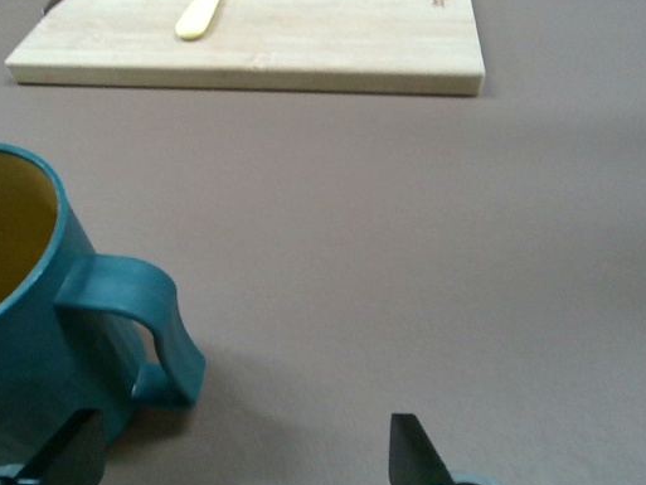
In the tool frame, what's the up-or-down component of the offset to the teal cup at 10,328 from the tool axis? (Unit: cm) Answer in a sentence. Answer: You need 4.8cm up.
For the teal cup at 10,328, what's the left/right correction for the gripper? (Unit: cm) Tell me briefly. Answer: Just about 5.4cm to the left.
